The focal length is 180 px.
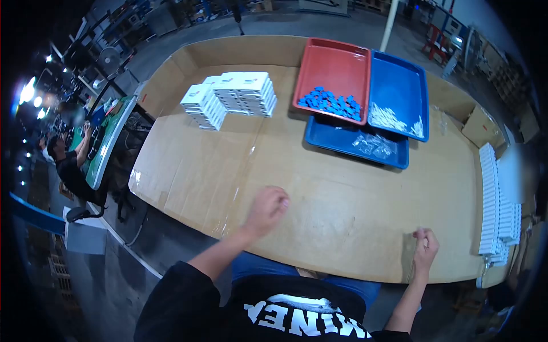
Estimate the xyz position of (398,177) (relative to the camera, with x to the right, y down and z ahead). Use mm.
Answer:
(397, 7, 486)

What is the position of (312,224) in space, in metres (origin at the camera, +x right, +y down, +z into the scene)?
(0.095, 0.139, 0.483)

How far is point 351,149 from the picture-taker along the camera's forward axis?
52.4 centimetres

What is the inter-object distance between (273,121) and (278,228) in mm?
361

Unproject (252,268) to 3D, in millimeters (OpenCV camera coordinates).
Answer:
(-79, 285, 483)

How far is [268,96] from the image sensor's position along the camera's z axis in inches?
21.57

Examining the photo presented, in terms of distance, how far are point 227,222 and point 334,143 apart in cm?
41.4

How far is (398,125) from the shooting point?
47.2 cm

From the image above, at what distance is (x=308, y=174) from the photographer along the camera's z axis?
1.755 ft

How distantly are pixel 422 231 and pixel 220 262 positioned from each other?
0.521m

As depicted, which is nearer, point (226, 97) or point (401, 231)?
point (401, 231)

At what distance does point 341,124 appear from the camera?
21.77 inches

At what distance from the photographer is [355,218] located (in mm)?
472

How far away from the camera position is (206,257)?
36.2 centimetres

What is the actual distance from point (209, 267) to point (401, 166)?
24.16 inches

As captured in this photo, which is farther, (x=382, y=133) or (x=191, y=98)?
(x=382, y=133)

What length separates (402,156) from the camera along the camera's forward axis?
477 mm

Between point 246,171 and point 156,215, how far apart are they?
4.468 feet

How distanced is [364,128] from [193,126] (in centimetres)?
65.8

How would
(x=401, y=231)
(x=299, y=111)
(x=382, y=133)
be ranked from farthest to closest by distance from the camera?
(x=299, y=111), (x=382, y=133), (x=401, y=231)

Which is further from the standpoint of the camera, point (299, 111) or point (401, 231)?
point (299, 111)

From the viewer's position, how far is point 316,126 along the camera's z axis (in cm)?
56.3

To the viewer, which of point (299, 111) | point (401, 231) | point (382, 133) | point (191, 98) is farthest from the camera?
point (299, 111)
